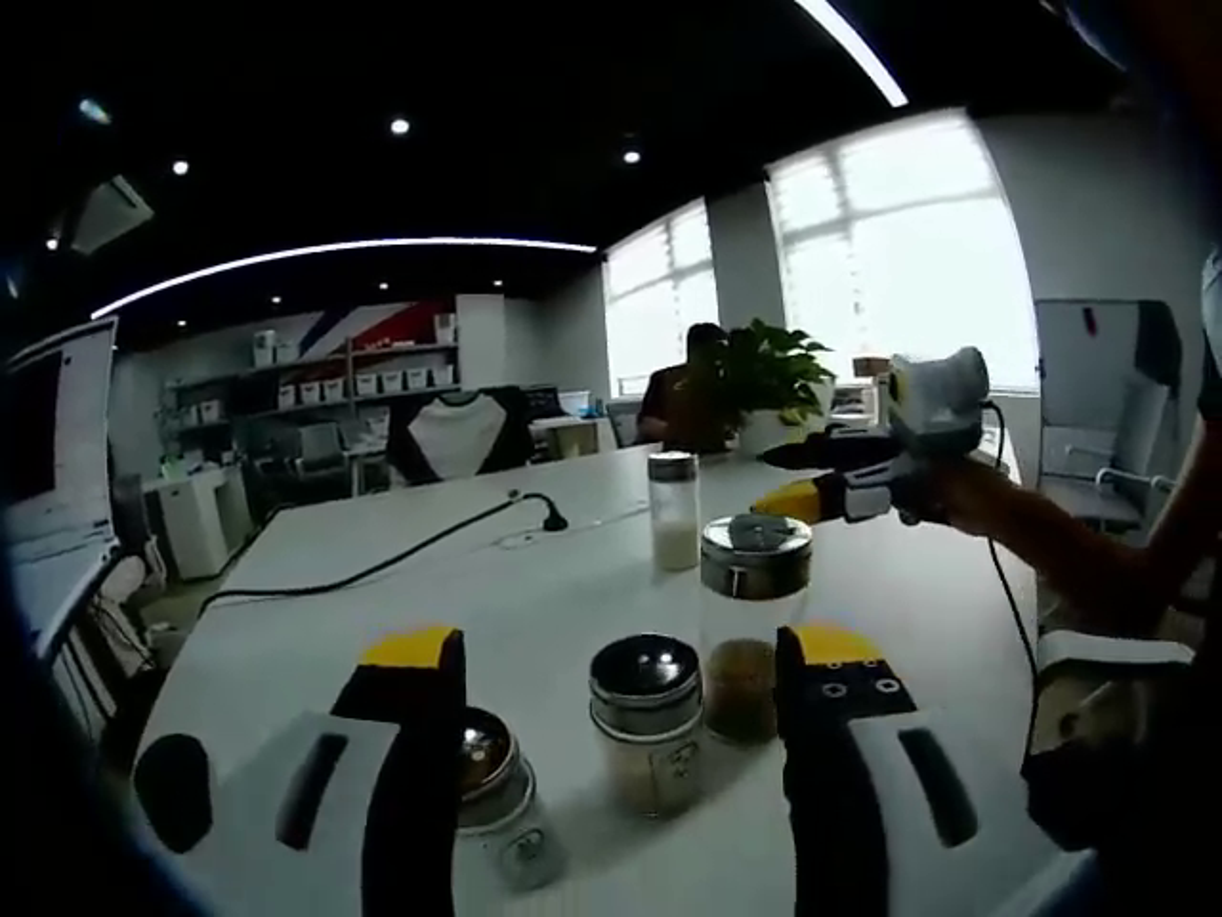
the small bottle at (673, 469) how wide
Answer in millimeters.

48

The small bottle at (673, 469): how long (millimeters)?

127

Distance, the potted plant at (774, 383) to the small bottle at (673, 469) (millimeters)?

671

